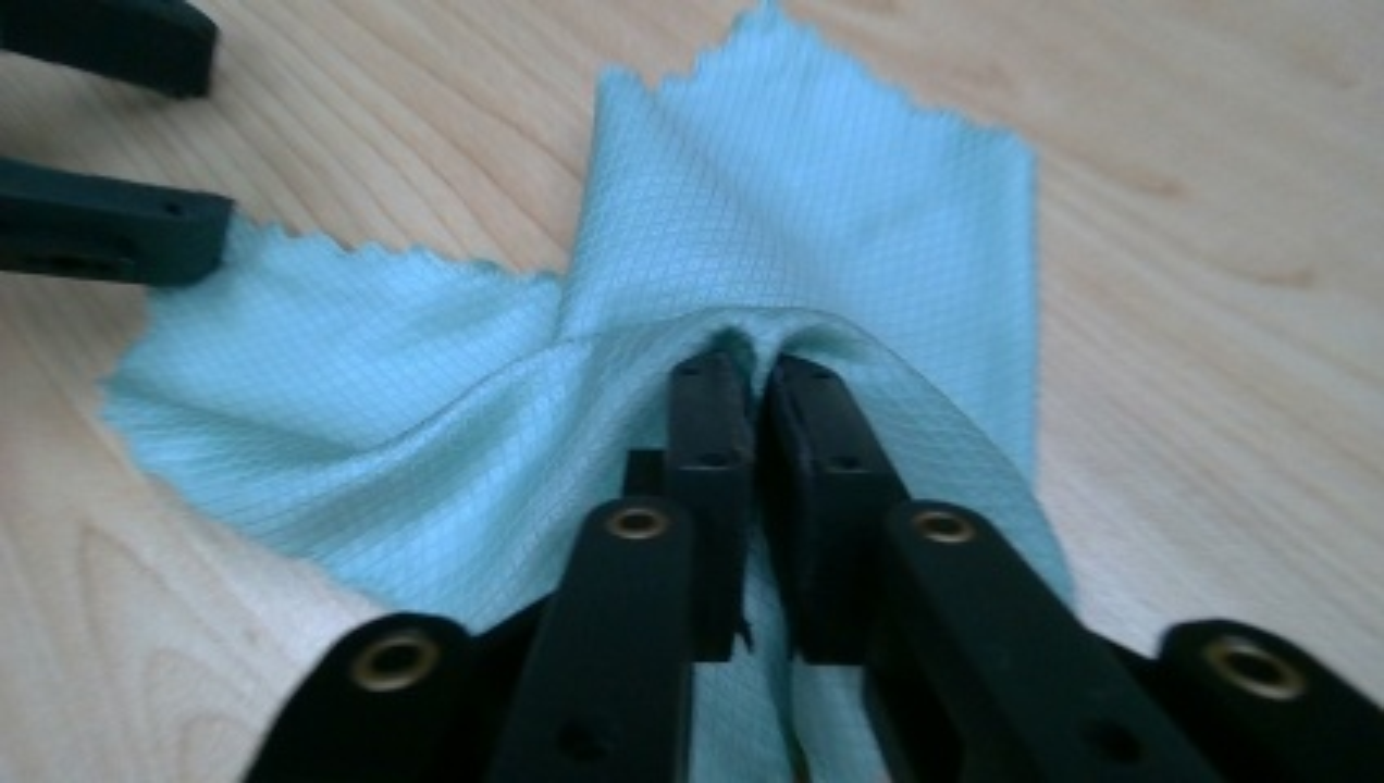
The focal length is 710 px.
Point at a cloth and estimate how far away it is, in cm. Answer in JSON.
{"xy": [817, 197], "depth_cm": 16.7}
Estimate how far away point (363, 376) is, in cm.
14.9
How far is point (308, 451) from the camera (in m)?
0.12
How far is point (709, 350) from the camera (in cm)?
11.0
